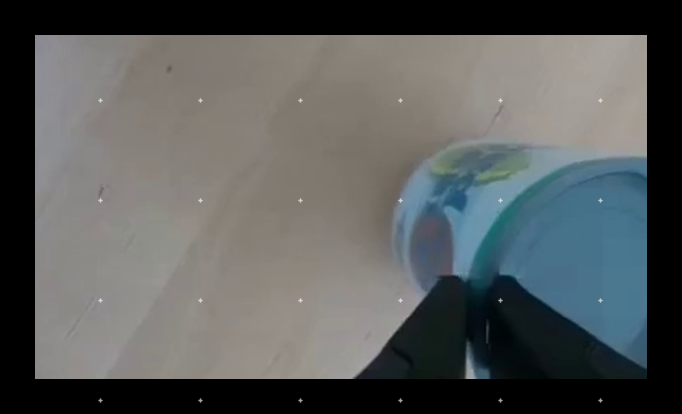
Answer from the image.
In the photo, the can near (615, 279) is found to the right of the gripper.
